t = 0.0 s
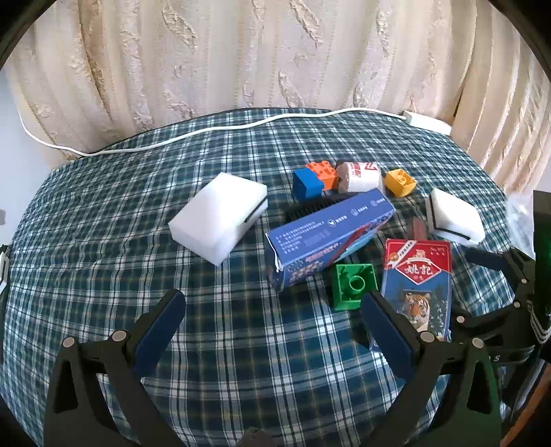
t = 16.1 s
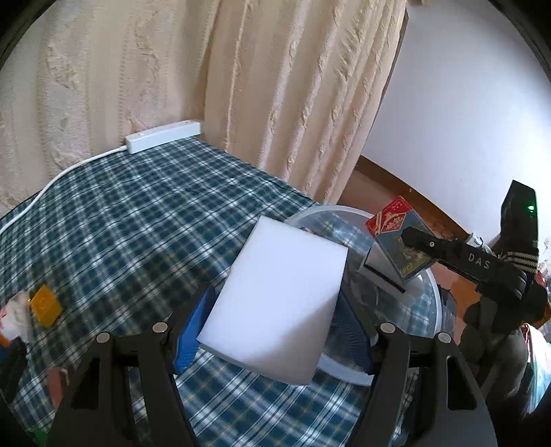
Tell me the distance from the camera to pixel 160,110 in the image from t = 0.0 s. approximately 352 mm
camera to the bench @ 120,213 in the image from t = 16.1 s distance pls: approximately 231 mm
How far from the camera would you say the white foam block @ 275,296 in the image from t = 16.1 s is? approximately 99 mm
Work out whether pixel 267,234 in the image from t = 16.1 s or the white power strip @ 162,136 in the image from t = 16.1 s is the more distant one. the white power strip @ 162,136 in the image from t = 16.1 s
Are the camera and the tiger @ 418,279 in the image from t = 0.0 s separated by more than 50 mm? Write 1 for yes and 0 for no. 1
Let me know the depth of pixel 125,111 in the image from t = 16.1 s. approximately 292 mm
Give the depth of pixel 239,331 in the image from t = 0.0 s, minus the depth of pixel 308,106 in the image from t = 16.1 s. -451 mm
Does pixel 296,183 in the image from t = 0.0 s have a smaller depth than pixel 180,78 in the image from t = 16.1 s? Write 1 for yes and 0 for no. 1
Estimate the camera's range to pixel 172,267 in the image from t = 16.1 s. approximately 197 mm
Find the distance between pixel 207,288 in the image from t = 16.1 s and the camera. approximately 100 mm
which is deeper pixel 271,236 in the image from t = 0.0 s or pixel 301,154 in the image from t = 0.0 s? pixel 301,154 in the image from t = 0.0 s
